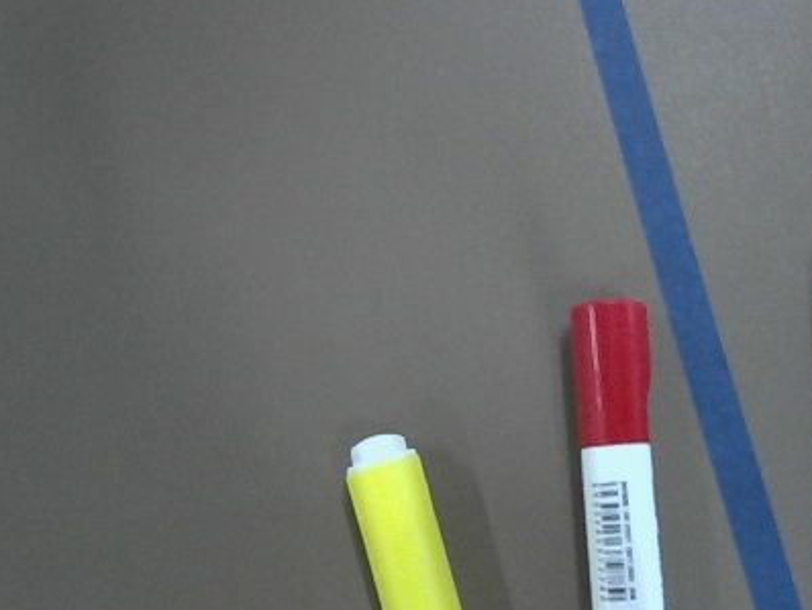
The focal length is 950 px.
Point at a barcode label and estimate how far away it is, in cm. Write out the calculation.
Position in the image: (611, 504)
Edge pixels: (607, 482), (617, 600)
Apparent span = √((617 - 607)² + (600 - 482)²) = 118 px
Physical span ≈ 2.4 cm
Depth = focal length · physical span / apparent span = 950 · 2.4 / 118 = 19.3 cm
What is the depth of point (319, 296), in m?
0.22
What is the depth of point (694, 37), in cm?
22.8
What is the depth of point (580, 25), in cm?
22.8
